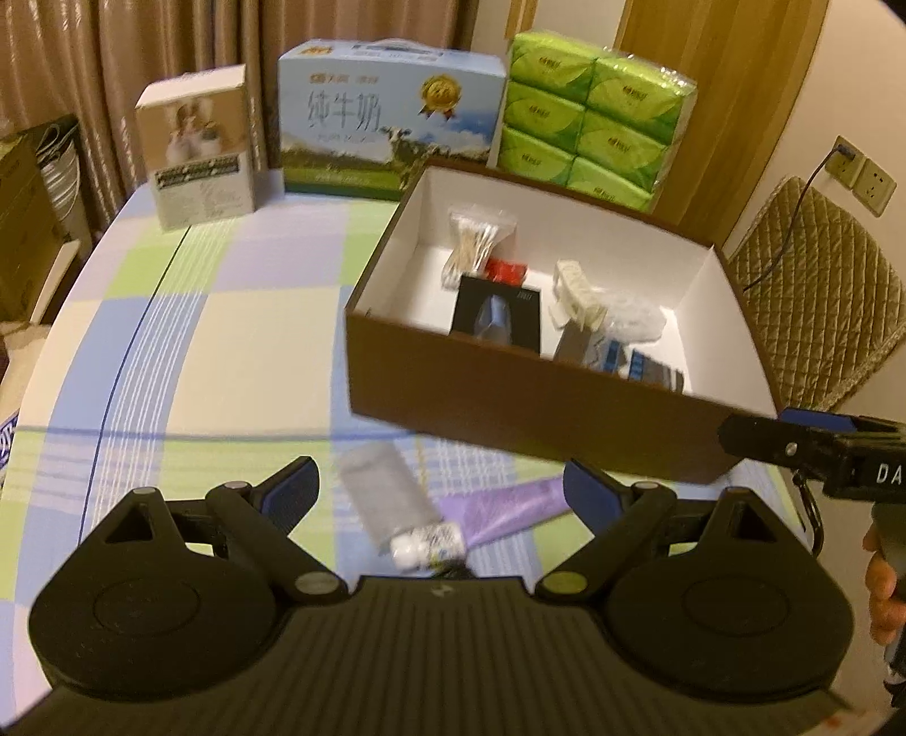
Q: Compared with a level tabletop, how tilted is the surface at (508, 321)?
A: 4°
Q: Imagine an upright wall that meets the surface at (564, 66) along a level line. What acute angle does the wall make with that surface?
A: 3°
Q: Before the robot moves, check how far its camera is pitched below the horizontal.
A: 52°
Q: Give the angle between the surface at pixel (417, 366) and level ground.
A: 90°
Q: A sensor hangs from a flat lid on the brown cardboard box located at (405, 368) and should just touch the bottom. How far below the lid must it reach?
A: 0.114 meters
